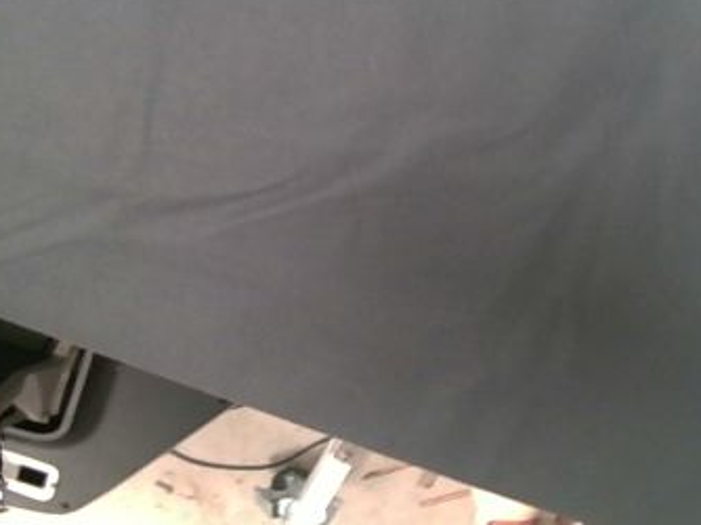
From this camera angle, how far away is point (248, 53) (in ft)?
0.856

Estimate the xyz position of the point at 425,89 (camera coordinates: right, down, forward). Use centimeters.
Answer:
(2.5, -5.8, 26.5)

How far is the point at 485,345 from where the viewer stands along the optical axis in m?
0.301

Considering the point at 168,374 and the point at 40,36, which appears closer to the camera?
the point at 40,36

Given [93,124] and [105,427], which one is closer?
[93,124]

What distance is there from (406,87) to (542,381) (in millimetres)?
122

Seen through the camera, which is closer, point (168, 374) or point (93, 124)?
point (93, 124)

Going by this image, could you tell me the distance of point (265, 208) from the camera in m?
0.282

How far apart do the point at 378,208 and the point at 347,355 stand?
5.8 centimetres

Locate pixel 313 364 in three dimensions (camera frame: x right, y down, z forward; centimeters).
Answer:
(-1.4, 3.8, 30.4)

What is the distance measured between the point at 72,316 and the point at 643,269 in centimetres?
20.7

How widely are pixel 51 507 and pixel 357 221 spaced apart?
2.917ft

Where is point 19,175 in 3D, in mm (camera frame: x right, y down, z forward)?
(-116, -31, 277)

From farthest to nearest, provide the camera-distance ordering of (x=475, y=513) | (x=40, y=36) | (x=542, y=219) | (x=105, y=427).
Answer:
(x=475, y=513) → (x=105, y=427) → (x=542, y=219) → (x=40, y=36)

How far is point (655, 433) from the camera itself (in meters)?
0.314

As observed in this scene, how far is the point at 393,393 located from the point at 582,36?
14.5cm

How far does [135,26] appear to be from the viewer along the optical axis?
0.257m

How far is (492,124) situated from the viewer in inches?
10.62

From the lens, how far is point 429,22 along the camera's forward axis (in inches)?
10.07

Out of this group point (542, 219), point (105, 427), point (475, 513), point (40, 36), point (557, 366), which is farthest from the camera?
point (475, 513)

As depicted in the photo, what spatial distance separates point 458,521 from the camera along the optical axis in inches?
56.47

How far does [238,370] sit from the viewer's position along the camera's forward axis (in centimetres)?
30.5

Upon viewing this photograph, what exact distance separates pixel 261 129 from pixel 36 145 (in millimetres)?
79
